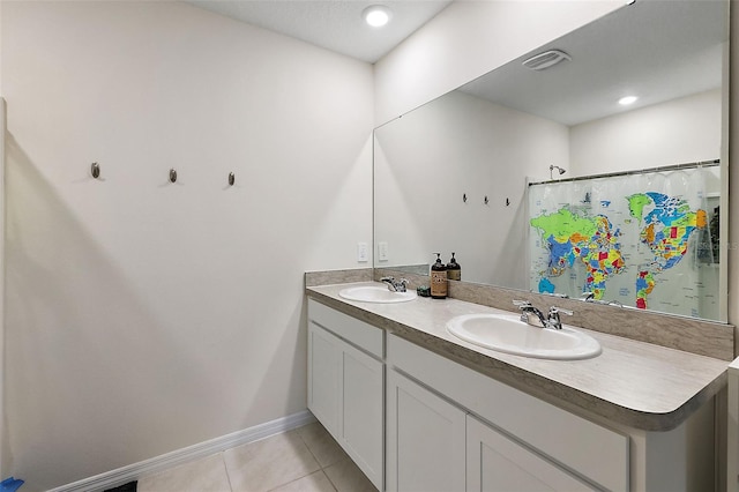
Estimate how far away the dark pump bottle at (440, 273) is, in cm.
178.5
